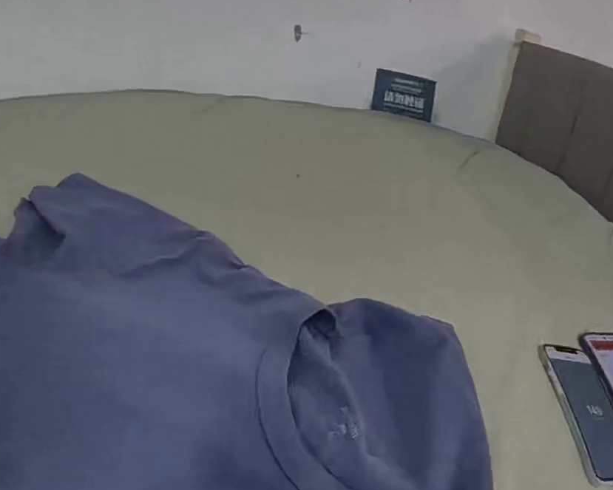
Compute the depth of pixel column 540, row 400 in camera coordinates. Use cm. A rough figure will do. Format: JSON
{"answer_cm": 31}
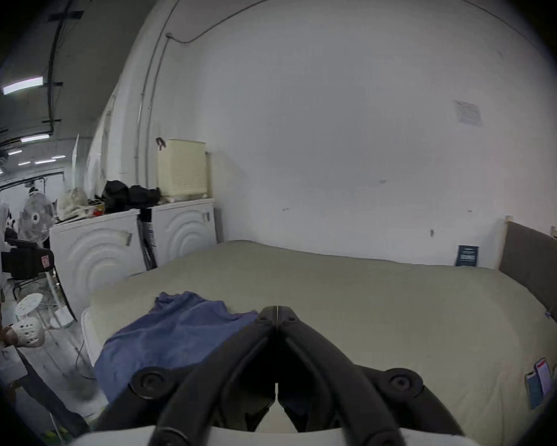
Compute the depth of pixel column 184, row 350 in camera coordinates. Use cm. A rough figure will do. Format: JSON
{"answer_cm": 36}
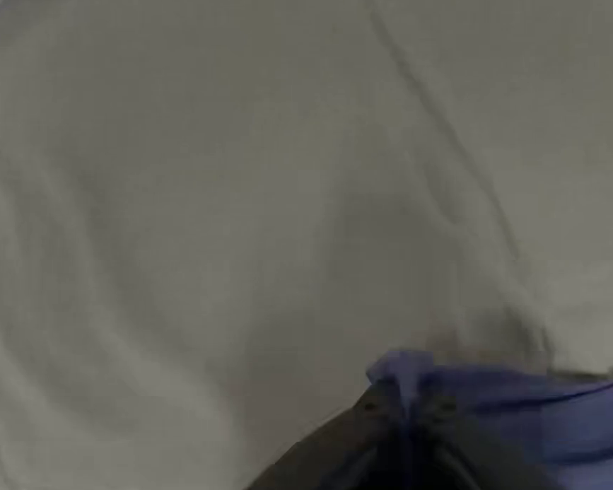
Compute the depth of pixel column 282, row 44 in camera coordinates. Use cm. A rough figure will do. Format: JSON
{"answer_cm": 25}
